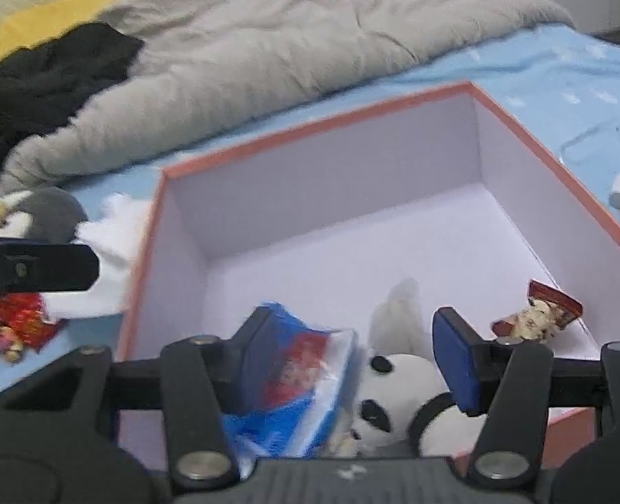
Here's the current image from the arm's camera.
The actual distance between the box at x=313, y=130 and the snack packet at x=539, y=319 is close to 10.0 in.
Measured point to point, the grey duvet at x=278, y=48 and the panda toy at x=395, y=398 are 22.0 in apart.
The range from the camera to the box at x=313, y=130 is 17.7 in.
